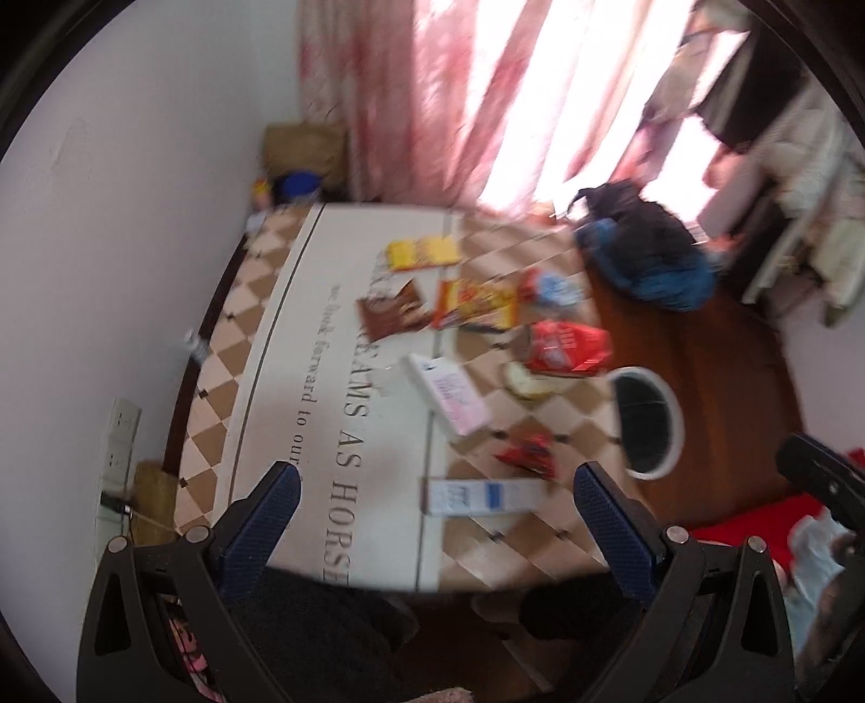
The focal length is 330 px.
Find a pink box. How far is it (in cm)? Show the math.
Location: (452, 392)
Edge pixels: (424, 355), (474, 431)
Span in pixels = √((474 - 424)² + (431 - 355)²) = 91 px
Actual span ≈ 10.2 cm
Depth = focal length · actual span / span in pixels = 330 · 10.2 / 91 = 37.0 cm
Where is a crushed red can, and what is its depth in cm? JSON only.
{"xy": [568, 346], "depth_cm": 38.4}
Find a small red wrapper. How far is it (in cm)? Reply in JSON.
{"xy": [527, 452], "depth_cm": 35.4}
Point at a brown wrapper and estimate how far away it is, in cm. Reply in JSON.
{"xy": [392, 314], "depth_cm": 41.4}
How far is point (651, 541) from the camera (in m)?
0.063
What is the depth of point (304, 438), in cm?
35.3
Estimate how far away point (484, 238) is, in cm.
52.4
